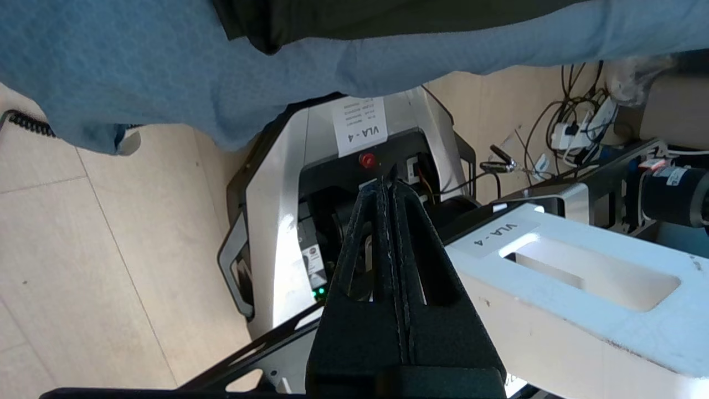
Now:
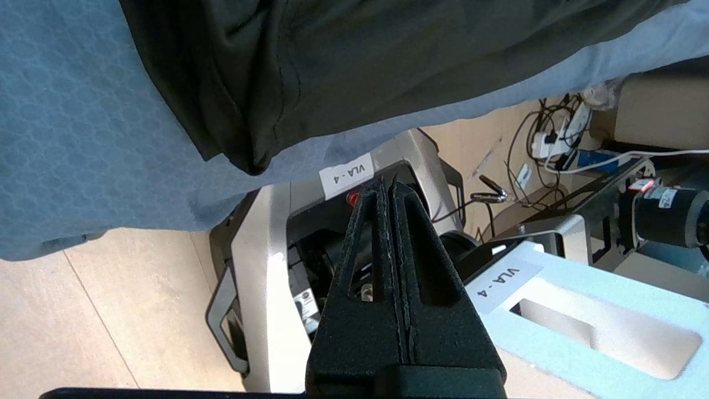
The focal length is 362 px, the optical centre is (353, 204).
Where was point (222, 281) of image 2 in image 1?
[234, 226]
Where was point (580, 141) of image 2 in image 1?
[603, 136]
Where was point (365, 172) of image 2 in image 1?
[379, 134]
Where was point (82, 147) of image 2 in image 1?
[127, 14]
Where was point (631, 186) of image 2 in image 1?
[641, 164]
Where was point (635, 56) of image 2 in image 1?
[653, 22]
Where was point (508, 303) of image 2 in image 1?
[503, 251]
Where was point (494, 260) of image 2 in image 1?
[494, 216]
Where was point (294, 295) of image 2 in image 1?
[302, 248]
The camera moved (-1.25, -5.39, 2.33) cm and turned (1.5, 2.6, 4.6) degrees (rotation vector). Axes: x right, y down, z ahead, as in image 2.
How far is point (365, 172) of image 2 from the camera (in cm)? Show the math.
Same point in image 1: (379, 134)
Lens distortion: small
Without the rotation = (379, 134) rotated by (-1.5, -2.6, -4.6) degrees = (357, 143)
Disparity in y = 143 - 172 = -29 px
Pixels from centre = 143 - 204 = -61 px
Depth = (focal length × move down - pixels from centre × move ahead) / disparity = (362 × (-5.39) - (-61) × 2.33) / (-29) = (-1951.18 - (-142.13)) / (-29) = -1809.05 / (-29) = 62.4 cm
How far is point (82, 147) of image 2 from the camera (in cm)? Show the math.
Same point in image 1: (127, 14)
Lens distortion: small
Without the rotation = (127, 14) rotated by (-1.5, -2.6, -4.6) degrees = (92, 40)
Disparity in y = 40 - 147 = -107 px
Pixels from centre = 40 - 204 = -164 px
Depth = (focal length × move down - pixels from centre × move ahead) / disparity = (362 × (-5.39) - (-164) × 2.33) / (-107) = (-1951.18 - (-382.12)) / (-107) = -1569.06 / (-107) = 14.7 cm
